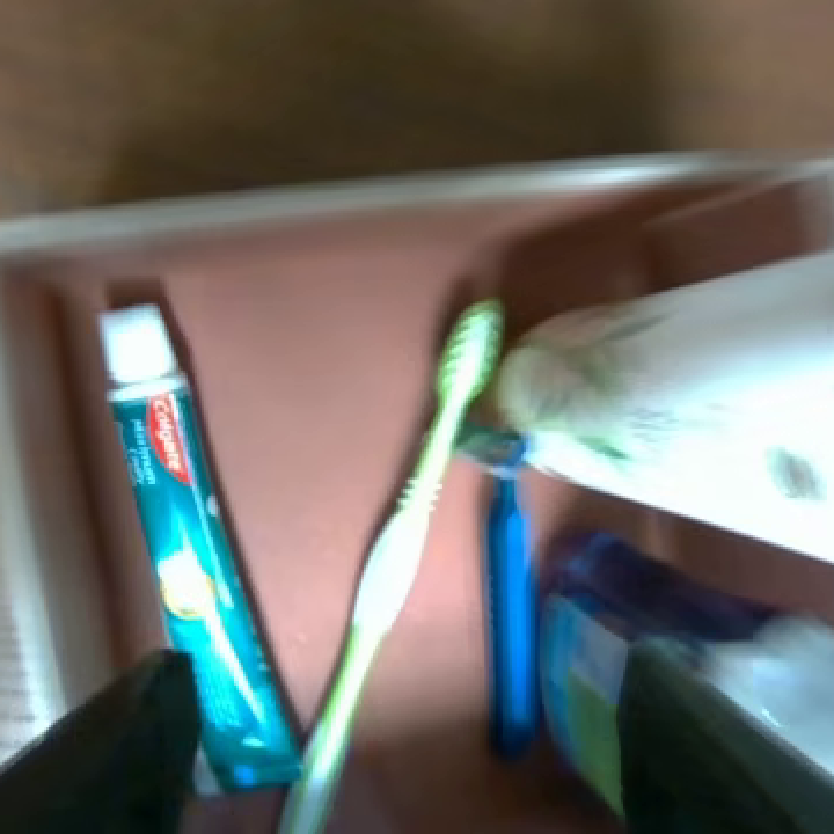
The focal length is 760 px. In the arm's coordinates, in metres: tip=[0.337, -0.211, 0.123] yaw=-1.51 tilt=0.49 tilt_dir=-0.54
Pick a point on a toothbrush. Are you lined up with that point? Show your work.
Toothbrush: at (466, 362)
Spot straight below the gripper: (252, 503)
Gap right in the picture ≈ 0.067 m
Gap up in the picture ≈ 0.043 m
Picture right, in the arm's axes = (cos(yaw), sin(yaw)) = (cos(-1.51), sin(-1.51)) = (0.061, -0.998)
Picture up, in the arm's axes = (-sin(yaw), cos(yaw)) = (0.998, 0.061)
Move = gap right × picture right + gap up × picture up = 0.067 × (0.061, -0.998) + 0.043 × (0.998, 0.061) = (0.047, -0.064) m
New position = tip + move = (0.337, -0.211) + (0.047, -0.064) = (0.384, -0.275) m
Length of the move = √(0.047² + (-0.064)²) = 0.079 m
Lined up (within 0.02 m)? 0.079 ≥ 0.02, so no
